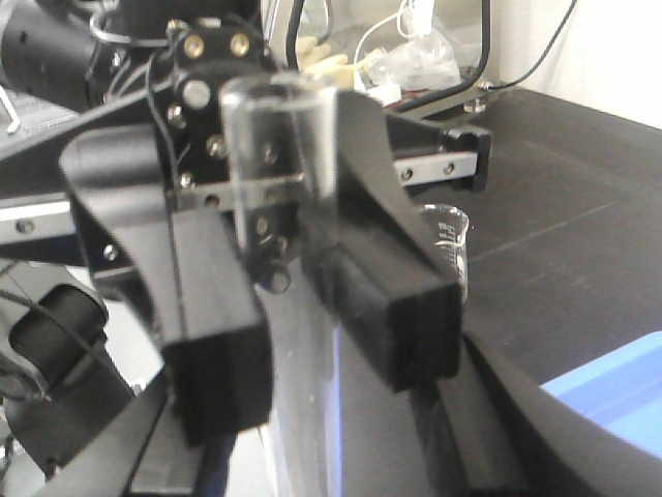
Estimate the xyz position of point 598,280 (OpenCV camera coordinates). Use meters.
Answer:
(0.291, 0.051, 0.566)

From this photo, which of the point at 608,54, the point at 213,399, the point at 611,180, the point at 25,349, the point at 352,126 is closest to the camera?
the point at 213,399

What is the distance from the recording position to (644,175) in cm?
73.6

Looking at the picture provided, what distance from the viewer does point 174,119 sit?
141mm

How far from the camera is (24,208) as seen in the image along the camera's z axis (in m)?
0.135

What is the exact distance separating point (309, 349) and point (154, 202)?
0.046 m

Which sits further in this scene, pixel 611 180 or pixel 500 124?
pixel 500 124

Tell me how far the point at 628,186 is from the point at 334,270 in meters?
0.752

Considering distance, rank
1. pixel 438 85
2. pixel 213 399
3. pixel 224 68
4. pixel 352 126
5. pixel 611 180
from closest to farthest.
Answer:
pixel 213 399
pixel 352 126
pixel 224 68
pixel 611 180
pixel 438 85

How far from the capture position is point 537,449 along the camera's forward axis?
7.3 cm

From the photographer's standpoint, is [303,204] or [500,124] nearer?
[303,204]

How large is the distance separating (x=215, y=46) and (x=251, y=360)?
0.102 meters

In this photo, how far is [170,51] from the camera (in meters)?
0.150

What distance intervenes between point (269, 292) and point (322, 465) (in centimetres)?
5.3

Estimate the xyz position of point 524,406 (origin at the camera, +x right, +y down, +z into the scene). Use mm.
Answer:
(29, 26, 79)

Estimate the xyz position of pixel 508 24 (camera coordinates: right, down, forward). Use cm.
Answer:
(34.5, -41.0, 101.3)

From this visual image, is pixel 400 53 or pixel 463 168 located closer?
pixel 463 168

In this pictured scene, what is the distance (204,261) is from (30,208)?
0.080 meters

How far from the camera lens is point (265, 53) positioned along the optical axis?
150mm

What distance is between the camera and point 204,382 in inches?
2.84

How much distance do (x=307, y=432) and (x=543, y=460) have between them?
0.074 metres

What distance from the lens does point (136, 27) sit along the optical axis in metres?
0.183

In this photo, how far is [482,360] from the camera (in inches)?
3.69
